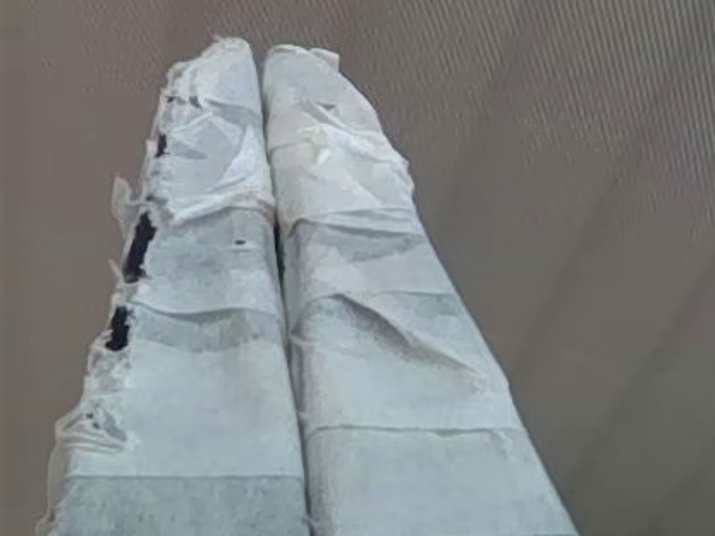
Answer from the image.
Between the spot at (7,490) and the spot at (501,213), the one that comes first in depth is the spot at (501,213).
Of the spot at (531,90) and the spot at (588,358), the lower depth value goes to the spot at (531,90).
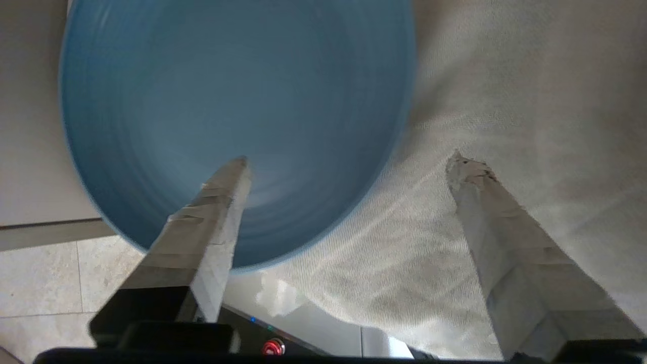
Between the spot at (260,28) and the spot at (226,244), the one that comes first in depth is the spot at (226,244).
